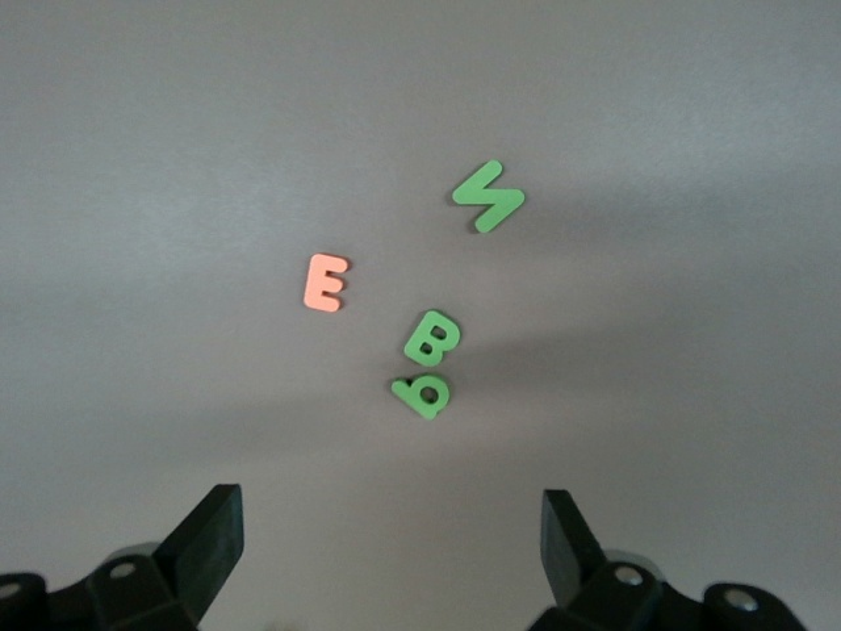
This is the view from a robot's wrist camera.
Question: Tell me how wide the small green letter near (425, 393) is.
Answer: 1.1 in

Question: distance the small green letter near (425, 393) and the green zigzag letter near (475, 193)
Answer: 4.8 in

Question: depth of the small green letter near (425, 393)
Answer: 12.3 in

